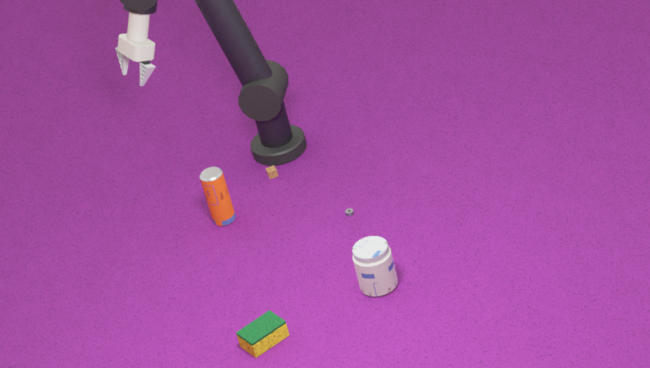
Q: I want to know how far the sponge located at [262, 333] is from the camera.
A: 3.32 m.
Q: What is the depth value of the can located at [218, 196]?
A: 3.67 m.
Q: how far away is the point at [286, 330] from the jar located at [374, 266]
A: 0.22 m.
